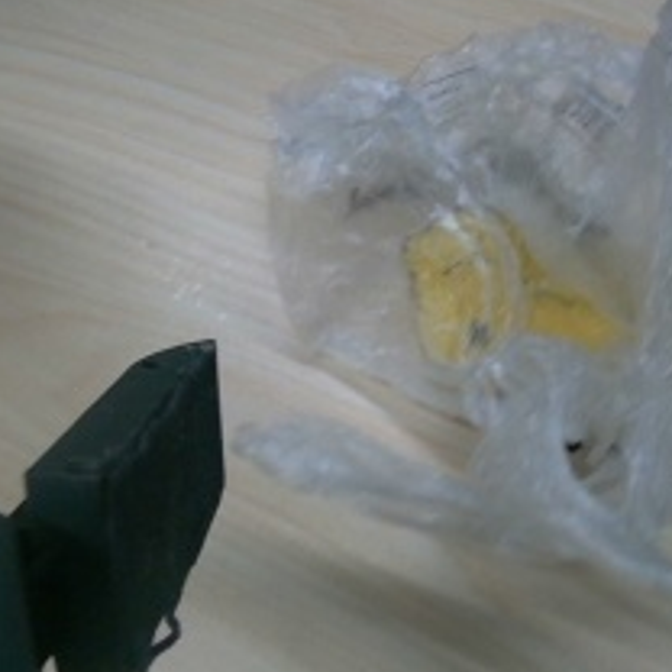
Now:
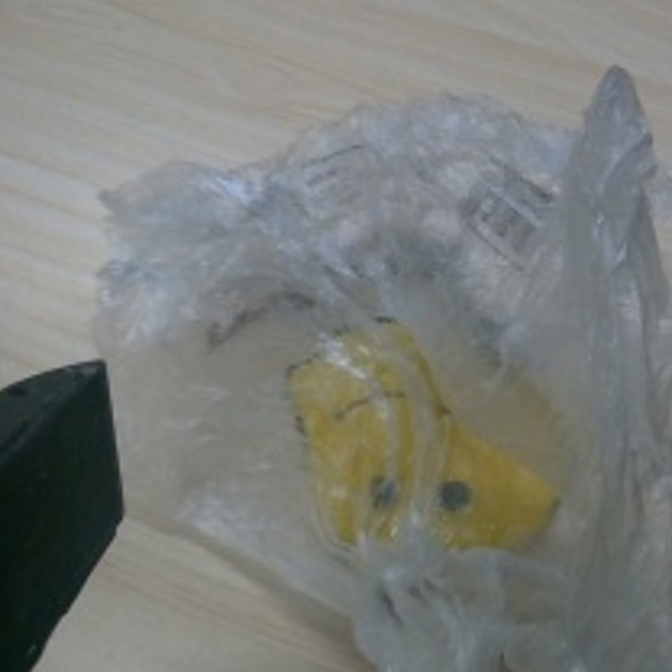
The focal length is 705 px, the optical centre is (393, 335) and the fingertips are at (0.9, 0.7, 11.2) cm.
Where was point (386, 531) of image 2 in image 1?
[480, 356]
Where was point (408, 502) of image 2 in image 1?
[499, 339]
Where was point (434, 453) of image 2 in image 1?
[521, 303]
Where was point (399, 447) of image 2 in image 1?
[494, 295]
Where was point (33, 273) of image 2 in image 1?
[192, 171]
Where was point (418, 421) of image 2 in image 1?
[509, 279]
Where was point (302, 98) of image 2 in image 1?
[408, 52]
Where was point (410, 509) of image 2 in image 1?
[501, 342]
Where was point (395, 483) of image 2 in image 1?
[489, 324]
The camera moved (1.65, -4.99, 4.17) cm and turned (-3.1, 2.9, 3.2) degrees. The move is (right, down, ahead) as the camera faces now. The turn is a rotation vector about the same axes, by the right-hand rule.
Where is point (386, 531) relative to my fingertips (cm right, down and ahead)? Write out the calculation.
Same point in image 1: (480, 356)
Lens distortion: small
With the camera's turn undone = (480, 356) rotated by (3.1, -2.9, -3.2) degrees = (444, 314)
Parallax in y = 314 - 531 = -217 px
Pixels from centre = 314 - 335 = -21 px
Depth = (focal length * move down - pixels from centre * move ahead) / parallax = (705 * (-4.99) - (-21) * 4.17) / (-217) = (-3517.95 - (-87.57)) / (-217) = -3430.38 / (-217) = 15.8 cm
Right of the camera = (x - centre x) * depth / focal length = (386 - 393) * 15.8 / 705 = -0.2 cm
Down from the camera = (y - centre y) * depth / focal length = (531 - 335) * 15.8 / 705 = 4.4 cm
Offset = (right, down, depth) - fingertips = (-0.2, 4.4, 15.8) - (0.9, 0.7, 11.2) = (-1.1, 3.7, 4.6) cm
Between the fingers? no
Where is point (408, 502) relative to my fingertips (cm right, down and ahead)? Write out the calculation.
Same point in image 1: (499, 339)
Lens distortion: small
With the camera's turn undone = (499, 339) rotated by (3.1, -2.9, -3.2) degrees = (462, 296)
Parallax in y = 296 - 502 = -206 px
Pixels from centre = 296 - 335 = -39 px
Depth = (focal length * move down - pixels from centre * move ahead) / parallax = (705 * (-4.99) - (-39) * 4.17) / (-206) = (-3517.95 - (-162.63)) / (-206) = -3355.32 / (-206) = 16.3 cm
Right of the camera = (x - centre x) * depth / focal length = (408 - 393) * 16.3 / 705 = 0.3 cm
Down from the camera = (y - centre y) * depth / focal length = (502 - 335) * 16.3 / 705 = 3.9 cm
Offset = (right, down, depth) - fingertips = (0.3, 3.9, 16.3) - (0.9, 0.7, 11.2) = (-0.6, 3.2, 5.1) cm
Between the fingers? no
